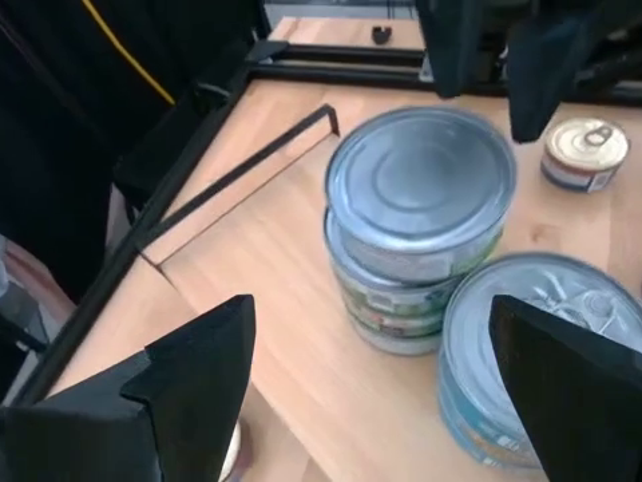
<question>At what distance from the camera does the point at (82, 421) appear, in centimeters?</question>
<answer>4.6 cm</answer>
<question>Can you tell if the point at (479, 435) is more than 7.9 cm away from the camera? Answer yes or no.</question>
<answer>yes</answer>
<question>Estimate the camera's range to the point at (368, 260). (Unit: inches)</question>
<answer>7.6 in</answer>
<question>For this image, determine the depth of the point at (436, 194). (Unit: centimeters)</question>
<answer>18.9 cm</answer>
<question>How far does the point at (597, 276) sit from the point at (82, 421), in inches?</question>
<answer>8.2 in</answer>
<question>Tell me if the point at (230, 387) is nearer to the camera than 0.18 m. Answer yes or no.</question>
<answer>yes</answer>
